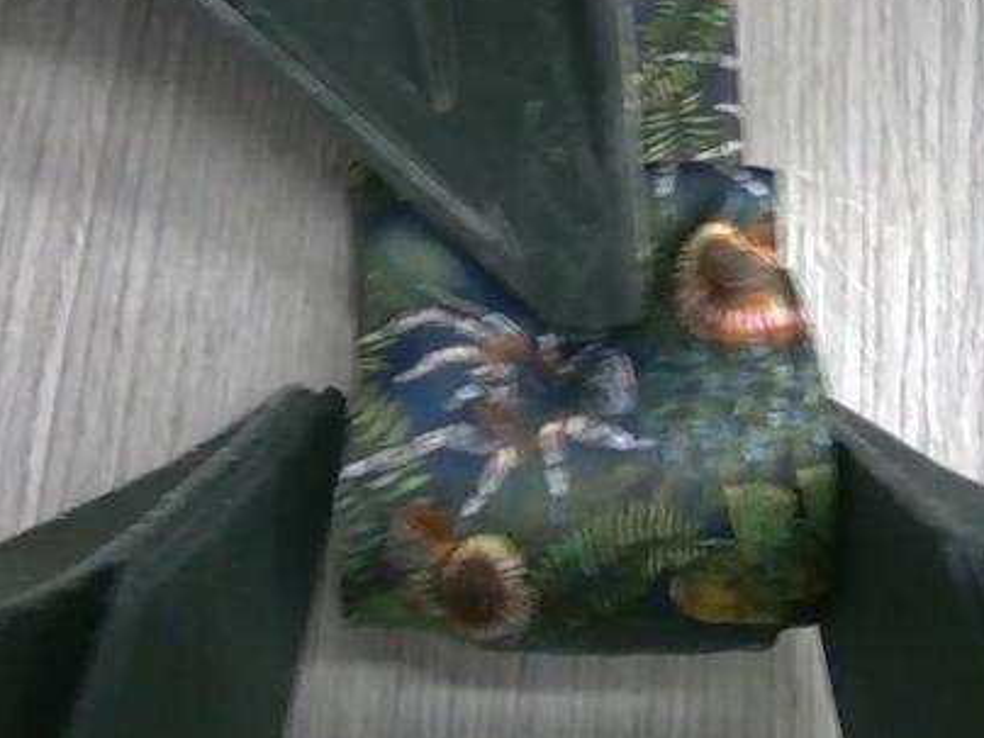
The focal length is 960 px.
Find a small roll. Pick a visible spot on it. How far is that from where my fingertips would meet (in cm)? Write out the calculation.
Where the fingertips would meet: pixel (562, 417), depth ≈ 14.9 cm
Small roll: pixel (622, 490), depth ≈ 11.9 cm
Ahead = object depth - fingertip depth = 11.9 - 14.9 = -3.0 cm
Right of the fingertips ≈ 0.8 cm
Down from the fingertips ≈ 0.5 cm
Distance = sqrt(ahead^2 + right^2 + down^2) = sqrt((-3.0)^2 + 0.8^2 + 0.5^2) = 3.1 cm
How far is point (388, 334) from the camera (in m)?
0.125
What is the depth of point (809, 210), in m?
0.169
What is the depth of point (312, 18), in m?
0.115
